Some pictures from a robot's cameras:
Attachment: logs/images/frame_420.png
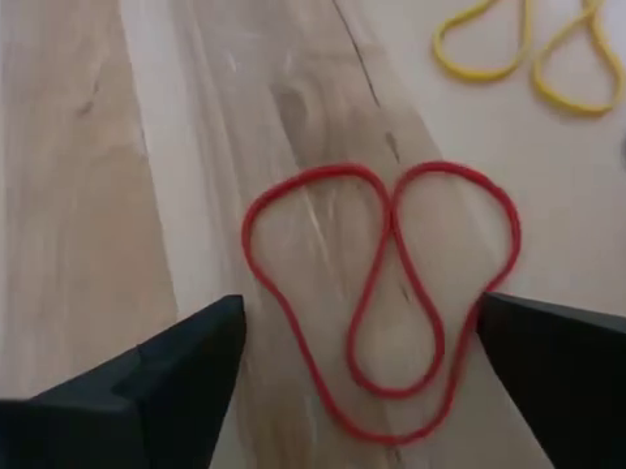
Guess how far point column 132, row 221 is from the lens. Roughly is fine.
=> Approx. 118 mm
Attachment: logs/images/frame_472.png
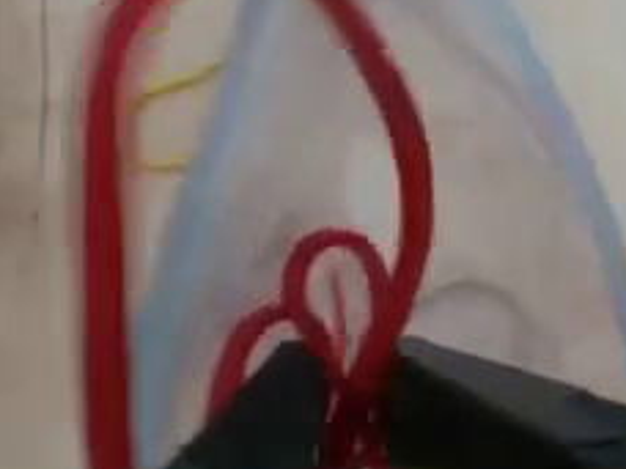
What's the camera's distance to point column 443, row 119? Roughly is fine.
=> Approx. 287 mm
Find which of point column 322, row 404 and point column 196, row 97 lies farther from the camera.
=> Point column 196, row 97
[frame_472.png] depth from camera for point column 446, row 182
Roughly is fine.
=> Approx. 279 mm
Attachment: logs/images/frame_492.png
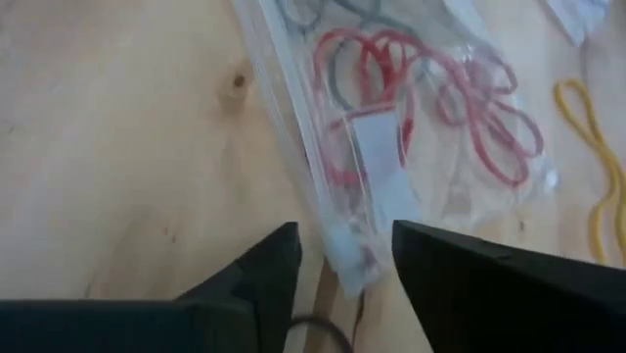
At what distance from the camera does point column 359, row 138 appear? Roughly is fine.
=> Approx. 131 mm
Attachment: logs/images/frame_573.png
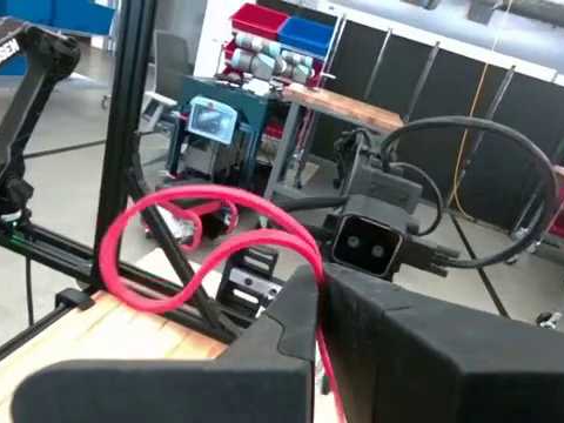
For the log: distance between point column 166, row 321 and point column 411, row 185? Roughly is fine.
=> Approx. 492 mm
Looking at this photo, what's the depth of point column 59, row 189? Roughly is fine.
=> Approx. 2403 mm
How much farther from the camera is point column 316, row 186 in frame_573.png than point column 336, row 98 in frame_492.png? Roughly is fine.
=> 3202 mm
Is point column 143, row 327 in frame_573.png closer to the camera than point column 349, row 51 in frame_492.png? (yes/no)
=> No
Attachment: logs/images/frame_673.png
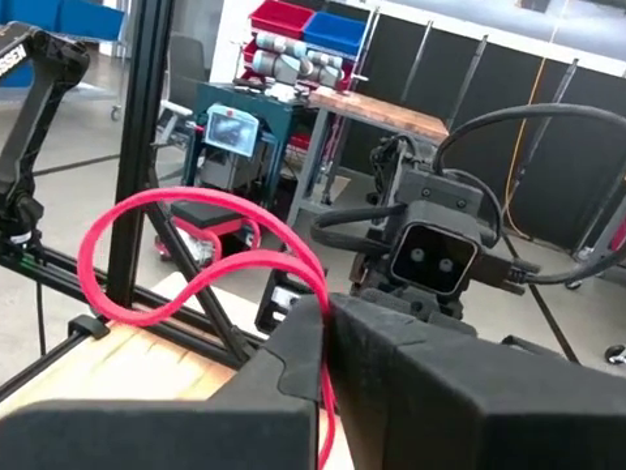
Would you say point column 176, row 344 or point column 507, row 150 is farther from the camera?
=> Point column 507, row 150
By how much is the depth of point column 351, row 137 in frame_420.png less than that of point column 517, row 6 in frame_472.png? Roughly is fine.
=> 176 mm
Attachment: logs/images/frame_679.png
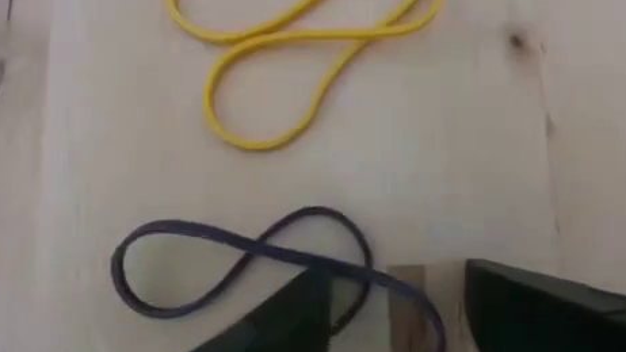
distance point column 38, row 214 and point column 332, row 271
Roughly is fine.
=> Approx. 69 mm
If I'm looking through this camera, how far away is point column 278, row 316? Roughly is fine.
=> Approx. 75 mm
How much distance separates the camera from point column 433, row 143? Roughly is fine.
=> Approx. 100 mm
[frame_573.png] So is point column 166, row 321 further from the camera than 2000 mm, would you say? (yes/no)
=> No
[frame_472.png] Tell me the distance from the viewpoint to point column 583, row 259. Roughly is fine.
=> Approx. 271 mm
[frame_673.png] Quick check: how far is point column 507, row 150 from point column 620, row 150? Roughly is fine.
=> Approx. 917 mm
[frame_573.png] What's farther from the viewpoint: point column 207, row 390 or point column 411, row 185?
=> Point column 411, row 185
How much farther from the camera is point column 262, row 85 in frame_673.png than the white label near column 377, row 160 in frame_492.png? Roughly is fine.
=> 2404 mm
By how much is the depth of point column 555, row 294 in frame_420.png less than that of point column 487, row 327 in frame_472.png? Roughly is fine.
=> 154 mm
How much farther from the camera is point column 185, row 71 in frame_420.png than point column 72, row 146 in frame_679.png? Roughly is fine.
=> 31 mm
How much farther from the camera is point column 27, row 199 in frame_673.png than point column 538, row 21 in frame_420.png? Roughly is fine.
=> 512 mm
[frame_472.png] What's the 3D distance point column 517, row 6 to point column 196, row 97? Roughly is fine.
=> Approx. 113 mm
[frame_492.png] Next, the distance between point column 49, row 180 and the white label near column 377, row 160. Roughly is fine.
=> Approx. 108 mm
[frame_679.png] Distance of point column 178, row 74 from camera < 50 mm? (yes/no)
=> No
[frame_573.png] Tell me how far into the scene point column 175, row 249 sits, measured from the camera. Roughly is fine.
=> Approx. 614 mm
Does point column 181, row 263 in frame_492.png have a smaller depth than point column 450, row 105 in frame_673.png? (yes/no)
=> Yes
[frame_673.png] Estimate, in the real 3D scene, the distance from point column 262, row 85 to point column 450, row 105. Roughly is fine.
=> Approx. 2477 mm
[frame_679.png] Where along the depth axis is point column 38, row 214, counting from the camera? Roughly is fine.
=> Approx. 107 mm
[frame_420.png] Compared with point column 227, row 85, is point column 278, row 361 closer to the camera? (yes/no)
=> Yes
